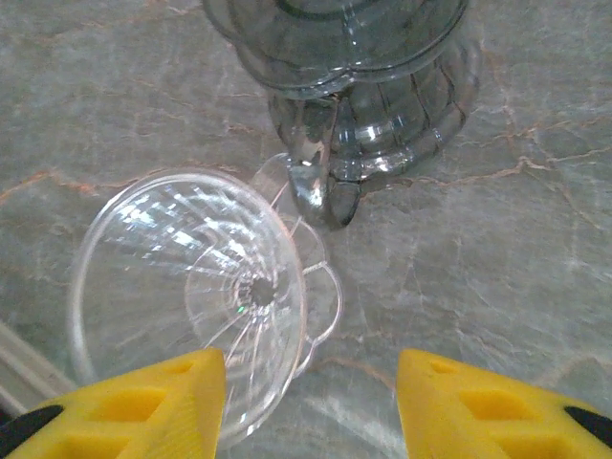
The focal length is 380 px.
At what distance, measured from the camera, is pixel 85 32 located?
11.44 inches

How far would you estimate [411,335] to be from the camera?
0.192 metres

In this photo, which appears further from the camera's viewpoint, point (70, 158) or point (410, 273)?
point (70, 158)

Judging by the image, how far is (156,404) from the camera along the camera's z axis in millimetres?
70

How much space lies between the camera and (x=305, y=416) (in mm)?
204

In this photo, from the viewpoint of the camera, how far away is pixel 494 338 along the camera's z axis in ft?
0.591

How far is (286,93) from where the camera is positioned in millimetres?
119

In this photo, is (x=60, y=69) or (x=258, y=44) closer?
(x=258, y=44)

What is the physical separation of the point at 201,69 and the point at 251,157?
2.99 inches

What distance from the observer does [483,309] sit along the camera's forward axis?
0.183m

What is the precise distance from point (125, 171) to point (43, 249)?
9.1 centimetres

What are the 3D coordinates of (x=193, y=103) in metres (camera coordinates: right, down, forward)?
(-0.078, -0.083, 0.251)

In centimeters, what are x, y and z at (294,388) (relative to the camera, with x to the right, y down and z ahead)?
(-0.9, 9.0, 20.6)

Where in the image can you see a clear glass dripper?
(192,288)

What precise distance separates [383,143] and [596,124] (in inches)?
4.18

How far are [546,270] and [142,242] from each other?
18.8cm

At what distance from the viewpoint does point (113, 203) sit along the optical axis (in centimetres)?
15.6

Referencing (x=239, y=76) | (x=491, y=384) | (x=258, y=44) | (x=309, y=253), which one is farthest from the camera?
(x=239, y=76)
